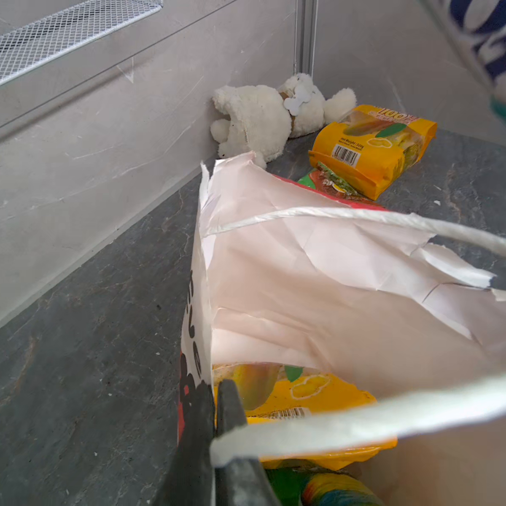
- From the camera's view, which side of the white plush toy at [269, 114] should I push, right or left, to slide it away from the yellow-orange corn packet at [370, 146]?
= right
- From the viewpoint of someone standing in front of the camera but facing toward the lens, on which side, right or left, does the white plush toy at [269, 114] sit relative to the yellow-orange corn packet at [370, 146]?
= right
